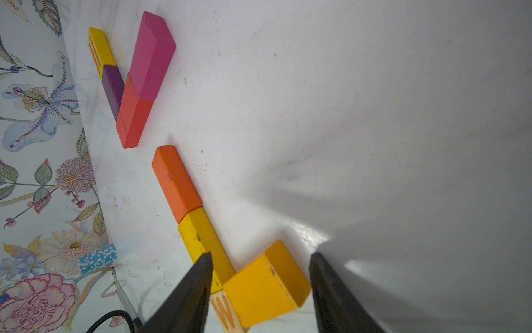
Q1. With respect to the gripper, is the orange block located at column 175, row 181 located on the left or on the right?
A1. Left

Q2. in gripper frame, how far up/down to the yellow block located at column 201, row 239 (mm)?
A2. 26 mm down

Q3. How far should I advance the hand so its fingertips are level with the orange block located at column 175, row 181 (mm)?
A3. 66 mm

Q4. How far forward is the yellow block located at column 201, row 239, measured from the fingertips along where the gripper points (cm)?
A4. 3.9 cm

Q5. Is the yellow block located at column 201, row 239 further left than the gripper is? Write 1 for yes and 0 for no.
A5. 1

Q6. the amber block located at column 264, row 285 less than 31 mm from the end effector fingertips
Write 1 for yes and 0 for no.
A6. 1

